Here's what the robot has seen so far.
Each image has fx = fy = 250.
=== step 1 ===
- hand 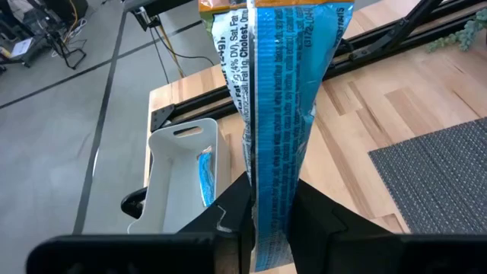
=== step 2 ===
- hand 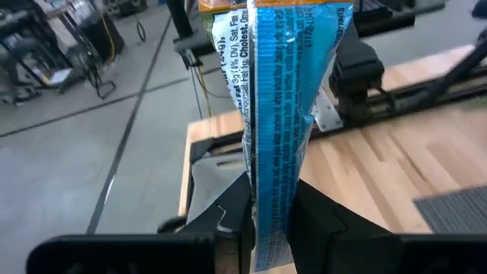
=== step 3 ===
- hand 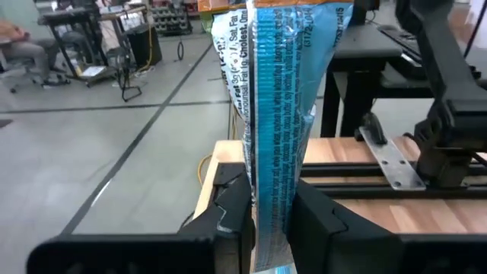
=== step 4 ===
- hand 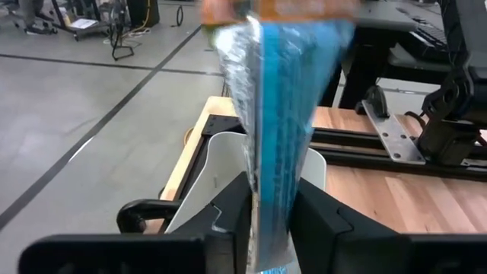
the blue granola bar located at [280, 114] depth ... 7 cm
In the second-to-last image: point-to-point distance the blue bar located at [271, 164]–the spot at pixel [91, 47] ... 439 cm
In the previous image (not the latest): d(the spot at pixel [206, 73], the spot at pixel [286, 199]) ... 358 cm
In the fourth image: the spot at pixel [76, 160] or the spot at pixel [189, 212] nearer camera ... the spot at pixel [189, 212]
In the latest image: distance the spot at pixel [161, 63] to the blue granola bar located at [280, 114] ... 301 cm
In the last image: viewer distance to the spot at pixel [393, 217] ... 32 cm
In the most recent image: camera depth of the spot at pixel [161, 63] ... 278 cm
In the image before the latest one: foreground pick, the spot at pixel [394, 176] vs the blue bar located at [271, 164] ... the blue bar located at [271, 164]
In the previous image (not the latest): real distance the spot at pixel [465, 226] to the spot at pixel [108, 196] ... 183 cm
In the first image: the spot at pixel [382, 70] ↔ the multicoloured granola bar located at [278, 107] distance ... 49 cm
